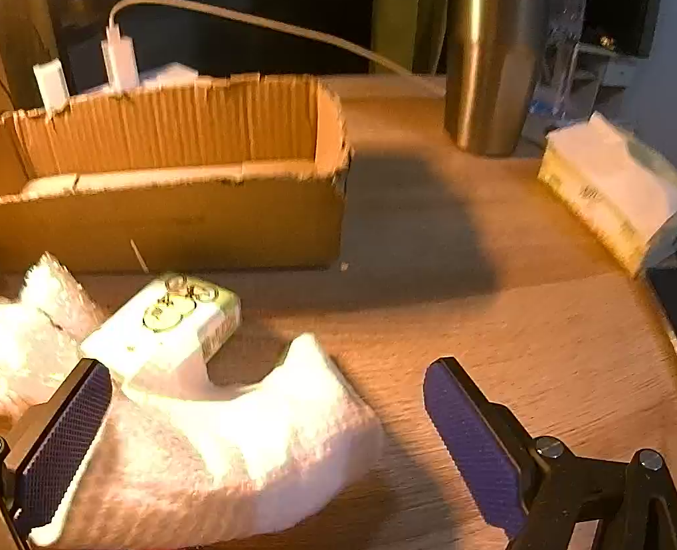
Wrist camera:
Of the white fluffy cloth seen at (220, 448) and the small pale packet seen at (174, 322), which sits deeper in the scene?
The small pale packet

Report the depth value at the steel tumbler seen at (493, 56).
Approximately 0.27 m

From the camera, how far is point (533, 26)?
Approximately 0.24 m

What depth does the camera see point (165, 51) at?
Approximately 0.66 m

